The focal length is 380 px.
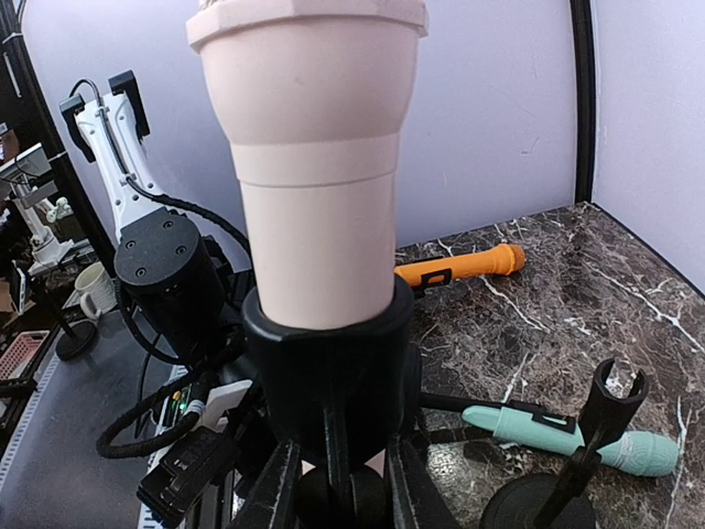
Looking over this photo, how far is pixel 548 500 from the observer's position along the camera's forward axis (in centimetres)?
22.0

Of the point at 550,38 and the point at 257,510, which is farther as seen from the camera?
the point at 550,38

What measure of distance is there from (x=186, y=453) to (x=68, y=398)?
597mm

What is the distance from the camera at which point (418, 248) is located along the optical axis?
2.226 ft

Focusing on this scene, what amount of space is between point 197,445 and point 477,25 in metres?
0.693

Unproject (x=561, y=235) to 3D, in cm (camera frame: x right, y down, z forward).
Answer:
(39.8, -5.5, 60.6)

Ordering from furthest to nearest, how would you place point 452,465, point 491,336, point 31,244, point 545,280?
point 31,244
point 545,280
point 491,336
point 452,465

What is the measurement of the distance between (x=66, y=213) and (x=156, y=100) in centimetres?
72.5

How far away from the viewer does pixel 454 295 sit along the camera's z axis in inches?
21.76

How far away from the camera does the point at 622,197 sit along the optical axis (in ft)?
1.941

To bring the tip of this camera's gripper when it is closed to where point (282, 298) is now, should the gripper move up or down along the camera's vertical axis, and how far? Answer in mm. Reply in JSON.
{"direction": "up", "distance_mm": 45}

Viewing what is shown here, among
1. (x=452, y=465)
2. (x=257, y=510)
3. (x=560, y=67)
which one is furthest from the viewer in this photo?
(x=560, y=67)

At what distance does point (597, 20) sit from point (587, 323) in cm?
54.8

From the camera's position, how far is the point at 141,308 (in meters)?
0.199

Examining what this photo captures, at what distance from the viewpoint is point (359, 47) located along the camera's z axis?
2.22 inches

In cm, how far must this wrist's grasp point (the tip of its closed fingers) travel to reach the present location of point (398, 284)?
4.9

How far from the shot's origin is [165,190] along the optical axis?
0.635 meters

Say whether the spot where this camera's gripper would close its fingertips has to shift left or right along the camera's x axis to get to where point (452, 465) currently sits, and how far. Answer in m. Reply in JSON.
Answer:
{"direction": "right", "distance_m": 0.113}

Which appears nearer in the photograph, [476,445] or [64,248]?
[476,445]

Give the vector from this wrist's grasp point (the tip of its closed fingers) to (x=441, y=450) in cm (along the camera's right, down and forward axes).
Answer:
(10.5, 14.5, 26.6)

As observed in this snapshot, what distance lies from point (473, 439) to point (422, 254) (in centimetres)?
36.7

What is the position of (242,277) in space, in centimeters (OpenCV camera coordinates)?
(-19.6, 2.3, 72.8)

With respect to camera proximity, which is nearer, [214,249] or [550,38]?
[214,249]

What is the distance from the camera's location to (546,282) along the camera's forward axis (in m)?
0.523

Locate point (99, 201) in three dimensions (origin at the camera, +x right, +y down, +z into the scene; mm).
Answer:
(-474, -126, 626)

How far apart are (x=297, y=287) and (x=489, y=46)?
67.0 cm

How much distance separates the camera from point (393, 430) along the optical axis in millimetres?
95
